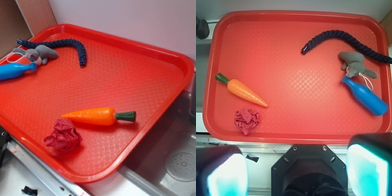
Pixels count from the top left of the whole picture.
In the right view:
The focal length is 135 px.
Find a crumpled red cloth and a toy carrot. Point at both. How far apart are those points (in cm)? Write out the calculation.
Crumpled red cloth: pixel (246, 119), depth ≈ 26.9 cm
Toy carrot: pixel (241, 90), depth ≈ 28.2 cm
Offset across the image ≈ 6.2 cm
Depth offset = 28.2 − 26.9 = 1.3 cm
Distance = √(offset across the image² + depth offset²) = √(6.2² + 1.3²) = 6.3 cm
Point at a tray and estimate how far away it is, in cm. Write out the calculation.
Position in the image: (215, 118)
Edges: (297, 143), (300, 11)
Apparent size = √((300 − 297)² + (143 − 11)²) = 132 px
Physical size ≈ 30.4 cm
Depth = focal length × physical size ÷ apparent size = 135 × 30.4 ÷ 132 = 31.1 cm
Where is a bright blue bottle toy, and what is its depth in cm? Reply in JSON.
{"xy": [366, 97], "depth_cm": 27.4}
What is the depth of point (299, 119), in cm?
29.7
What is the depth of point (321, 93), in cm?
30.4
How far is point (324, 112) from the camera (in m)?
0.300
